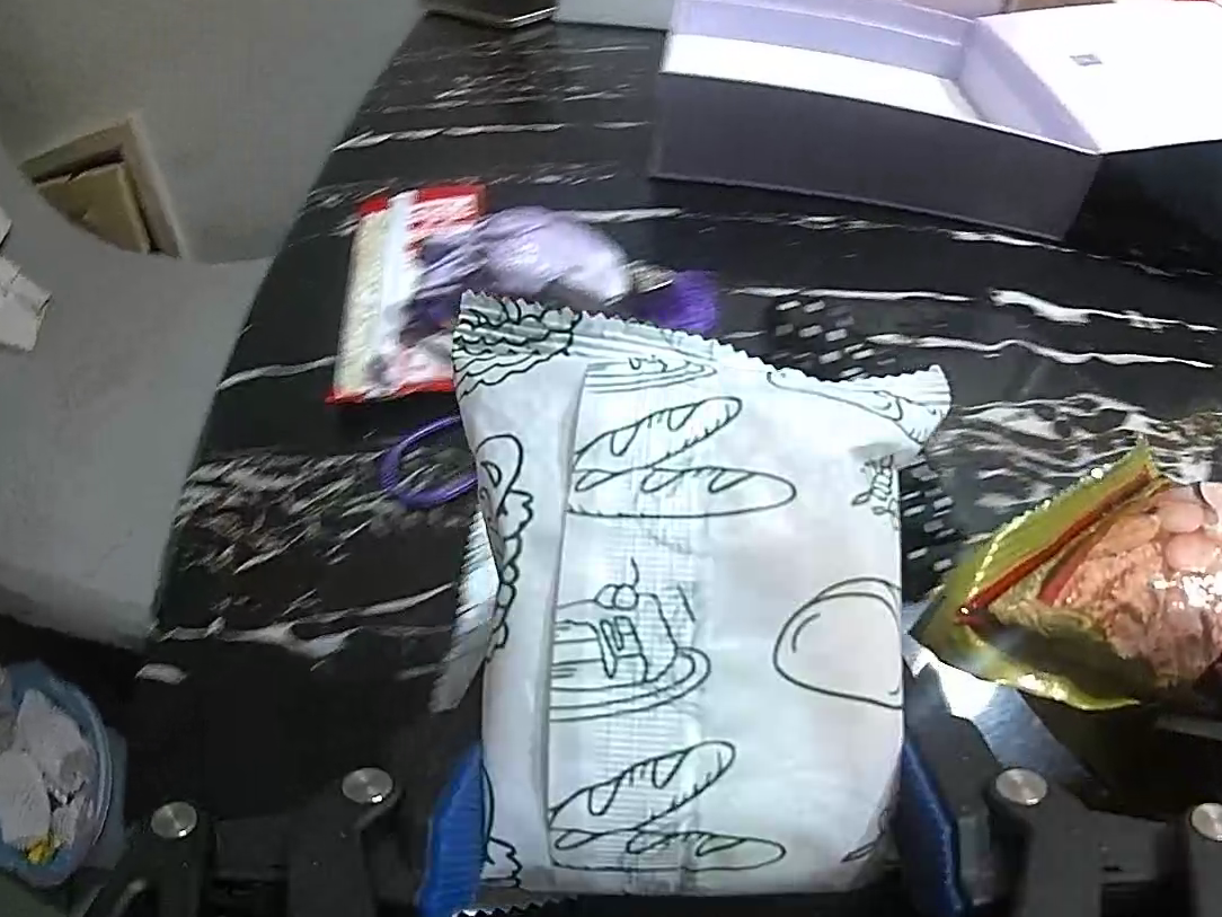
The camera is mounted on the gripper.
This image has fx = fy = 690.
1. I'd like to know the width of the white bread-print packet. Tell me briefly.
About 2.3 inches, judging by the image.
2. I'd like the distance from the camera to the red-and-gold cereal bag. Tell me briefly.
3.9 inches.
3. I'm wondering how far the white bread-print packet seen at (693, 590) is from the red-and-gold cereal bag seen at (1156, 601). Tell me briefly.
They're about 3.2 inches apart.
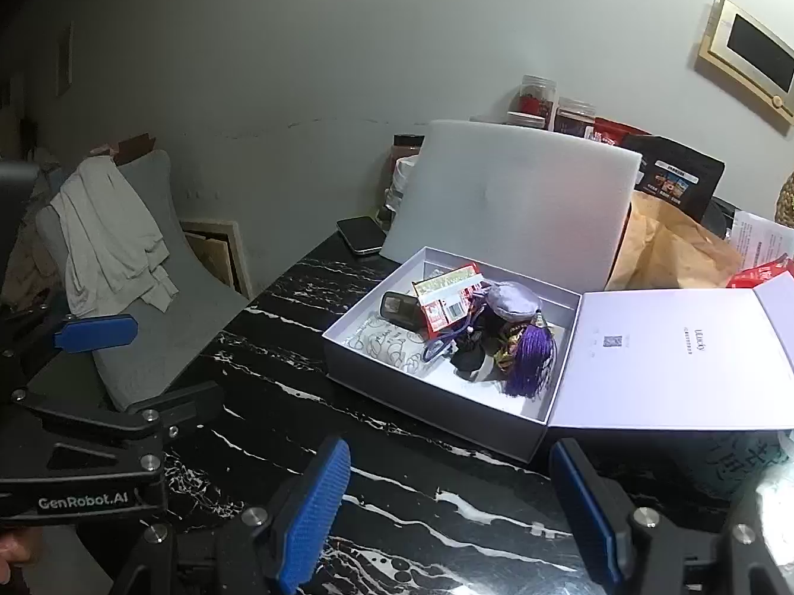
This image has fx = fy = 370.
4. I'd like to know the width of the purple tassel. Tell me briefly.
About 1.6 inches, judging by the image.
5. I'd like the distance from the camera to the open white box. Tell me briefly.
12.8 inches.
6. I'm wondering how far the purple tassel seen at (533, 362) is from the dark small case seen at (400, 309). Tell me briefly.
They're about 5.8 inches apart.
